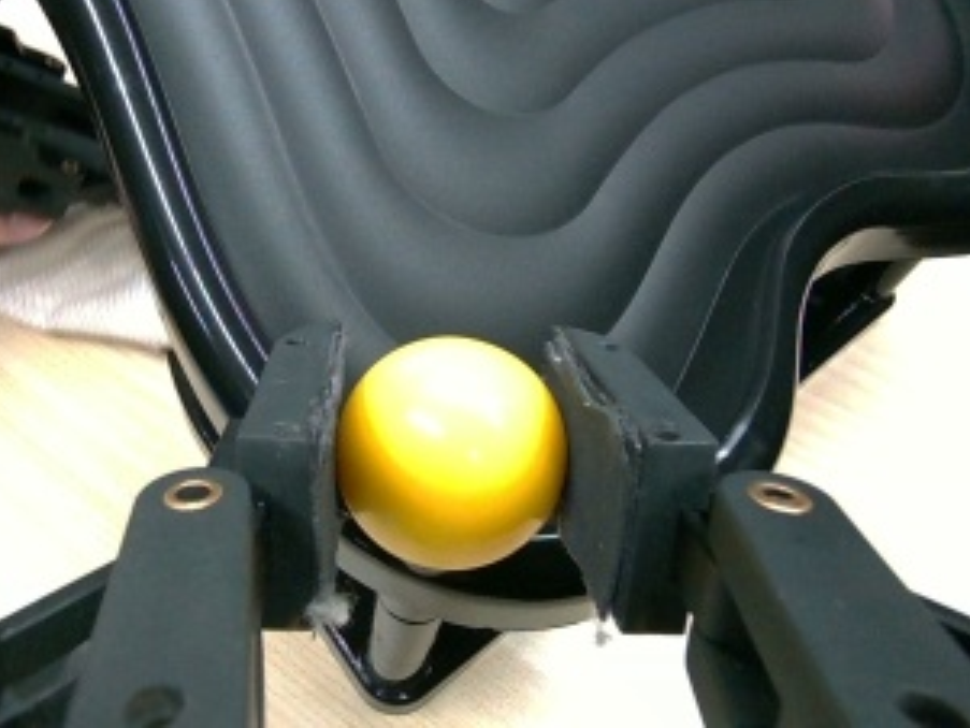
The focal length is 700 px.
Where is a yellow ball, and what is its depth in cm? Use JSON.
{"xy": [449, 446], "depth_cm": 8.6}
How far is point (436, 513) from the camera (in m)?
0.085
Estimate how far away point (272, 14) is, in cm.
15.9
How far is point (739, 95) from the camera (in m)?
0.186
